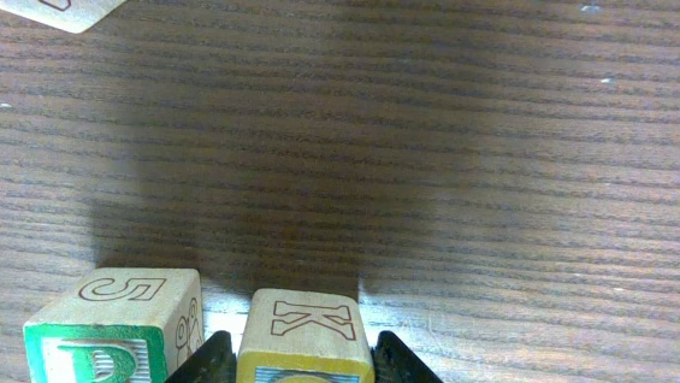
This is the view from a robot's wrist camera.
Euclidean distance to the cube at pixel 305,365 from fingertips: 0.017 m
